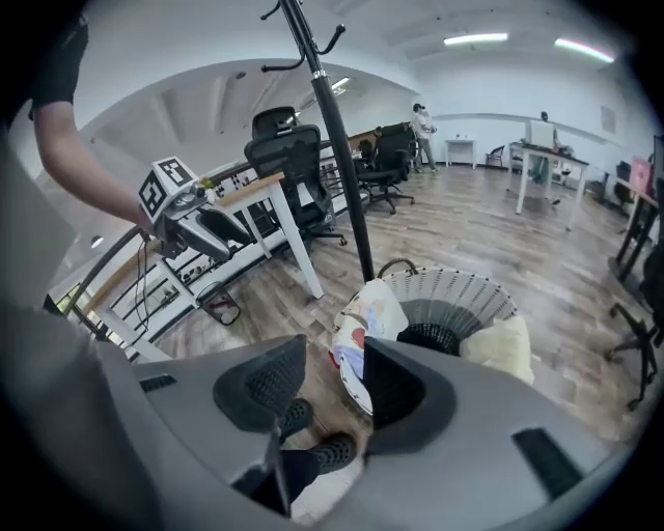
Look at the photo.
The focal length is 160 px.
(1) Is the white garment at (362, 327) further away from the camera than the spot at pixel (232, 270)?
Solution: No.
(2) The spot at pixel (208, 269) closer than the spot at pixel (332, 285)?
Solution: No.
(3) How far away does the spot at pixel (469, 228) sit from the point where this was shot? I need it in feet. Digits only.
Solution: 3.7
(4) What's the distance from my viewpoint to the spot at pixel (265, 323)? I need it in feet. Digits only.
Solution: 3.0
